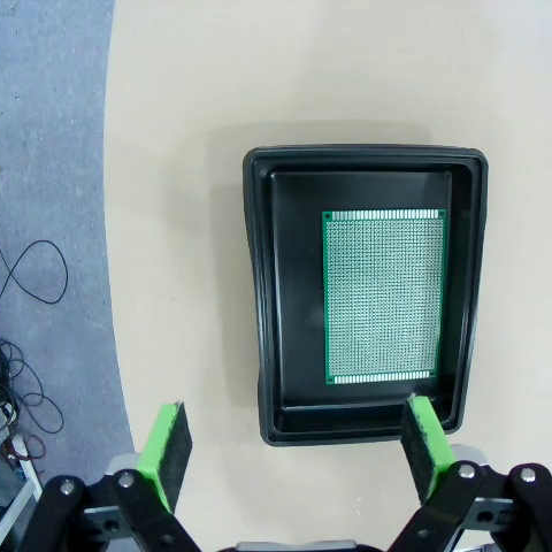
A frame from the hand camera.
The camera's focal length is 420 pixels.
### I'm curious how wide the BCB at (383, 298) is.
79 millimetres

### For this image, determine the depth of the tray at (260, 288).
231 millimetres

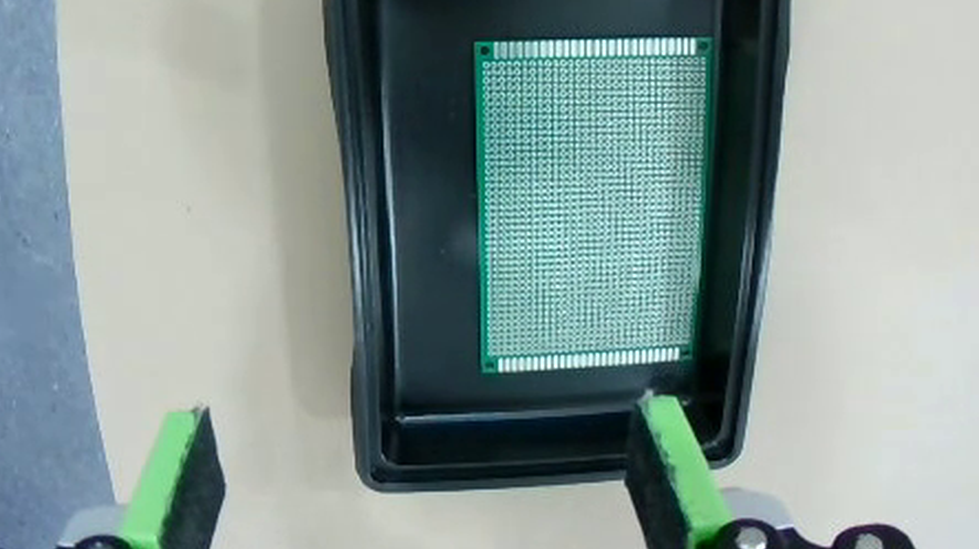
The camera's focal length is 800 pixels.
### I'm curious how wide the green BCB at (594, 208) is.
79 millimetres

### For this image, determine the depth of the green BCB at (594, 208).
264 millimetres

